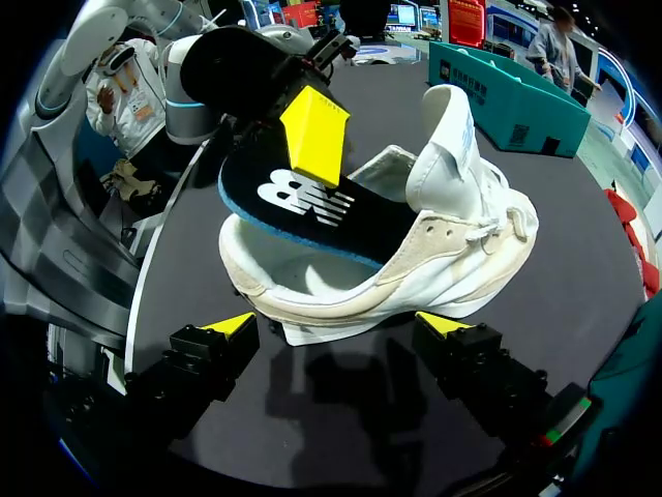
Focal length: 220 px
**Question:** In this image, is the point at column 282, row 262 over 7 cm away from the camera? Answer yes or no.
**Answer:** yes

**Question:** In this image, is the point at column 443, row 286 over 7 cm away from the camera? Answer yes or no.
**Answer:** yes

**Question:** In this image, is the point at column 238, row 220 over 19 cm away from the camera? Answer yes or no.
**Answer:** no

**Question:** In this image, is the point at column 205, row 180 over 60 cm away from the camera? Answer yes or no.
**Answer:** no

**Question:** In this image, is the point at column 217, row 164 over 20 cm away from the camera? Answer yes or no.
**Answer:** yes

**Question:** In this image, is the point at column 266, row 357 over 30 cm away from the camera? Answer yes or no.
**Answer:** no

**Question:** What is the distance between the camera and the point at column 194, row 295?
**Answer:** 22.7 cm

